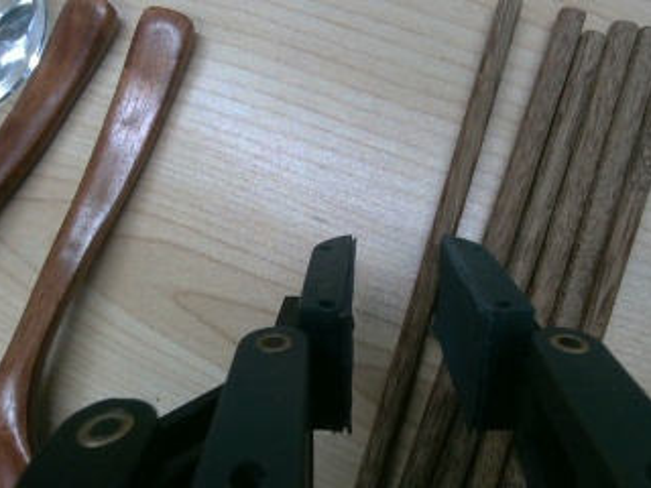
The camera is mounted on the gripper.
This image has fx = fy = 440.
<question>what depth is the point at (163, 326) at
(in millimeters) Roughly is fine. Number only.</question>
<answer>122</answer>
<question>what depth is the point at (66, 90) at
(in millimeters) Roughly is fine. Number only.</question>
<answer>132</answer>
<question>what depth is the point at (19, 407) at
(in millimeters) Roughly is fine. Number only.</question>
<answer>113</answer>
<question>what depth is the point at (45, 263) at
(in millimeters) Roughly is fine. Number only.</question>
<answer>120</answer>
